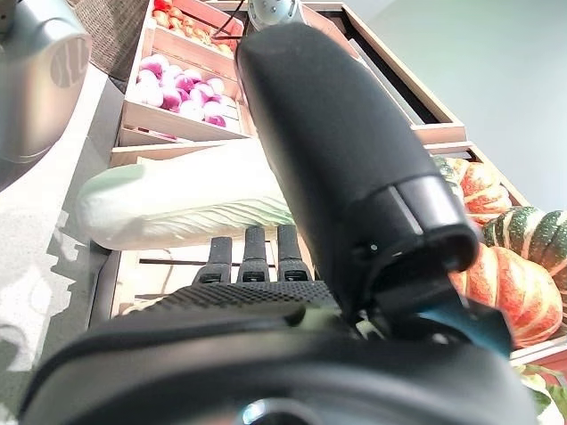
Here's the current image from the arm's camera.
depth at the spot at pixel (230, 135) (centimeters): 70
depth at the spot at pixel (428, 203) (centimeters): 6
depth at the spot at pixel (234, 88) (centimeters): 100
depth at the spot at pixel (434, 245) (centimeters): 5
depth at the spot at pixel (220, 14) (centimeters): 119
